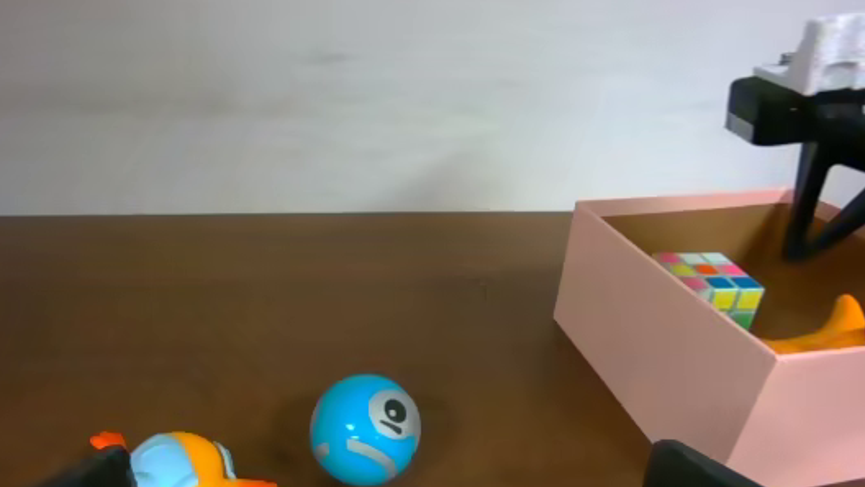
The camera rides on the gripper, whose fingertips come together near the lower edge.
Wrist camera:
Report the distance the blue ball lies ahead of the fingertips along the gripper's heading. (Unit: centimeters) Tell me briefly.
14 centimetres or so.
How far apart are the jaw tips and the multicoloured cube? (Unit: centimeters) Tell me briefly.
The fingertips are 37 centimetres from the multicoloured cube.
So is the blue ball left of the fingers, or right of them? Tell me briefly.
Left, that's it.
